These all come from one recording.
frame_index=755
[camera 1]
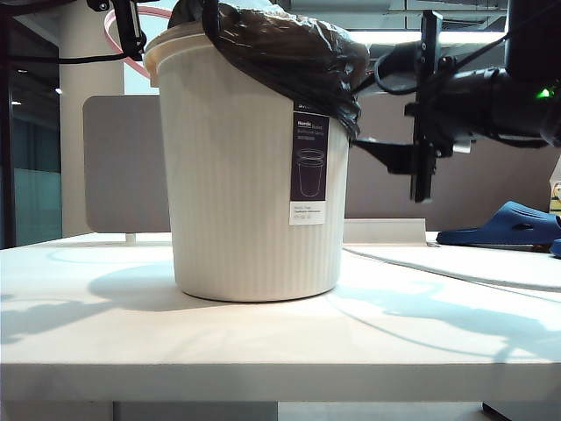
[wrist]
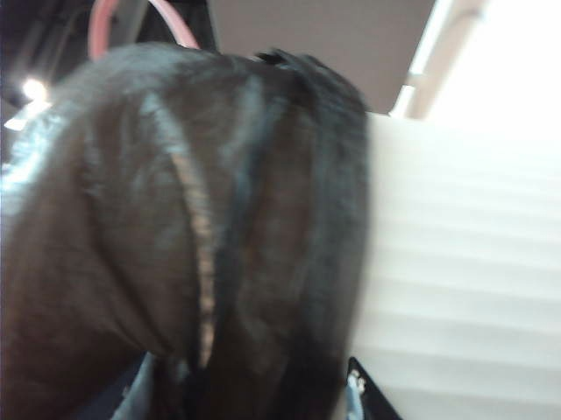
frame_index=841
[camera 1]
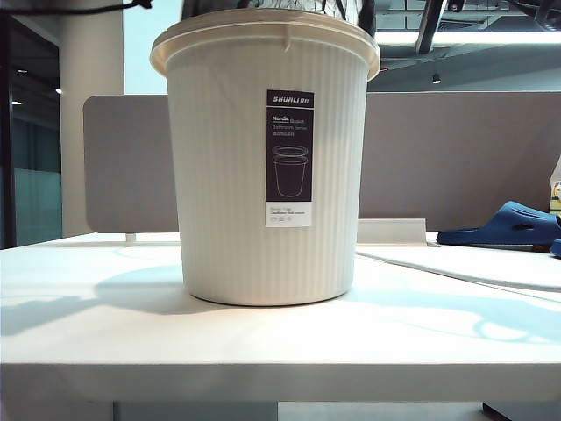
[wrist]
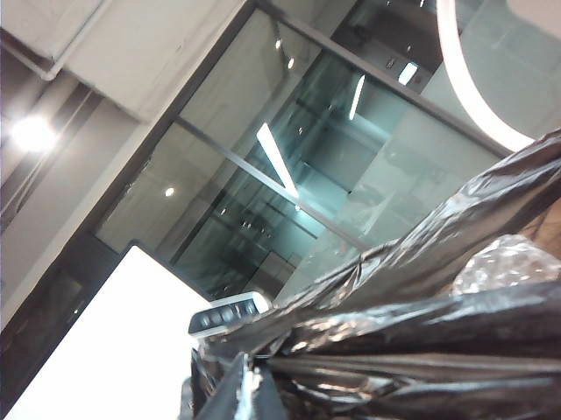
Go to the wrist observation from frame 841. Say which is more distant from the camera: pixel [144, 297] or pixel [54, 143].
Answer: pixel [54, 143]
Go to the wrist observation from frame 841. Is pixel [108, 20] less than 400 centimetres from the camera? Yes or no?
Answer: yes
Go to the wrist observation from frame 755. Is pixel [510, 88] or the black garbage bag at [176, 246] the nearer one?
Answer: the black garbage bag at [176, 246]
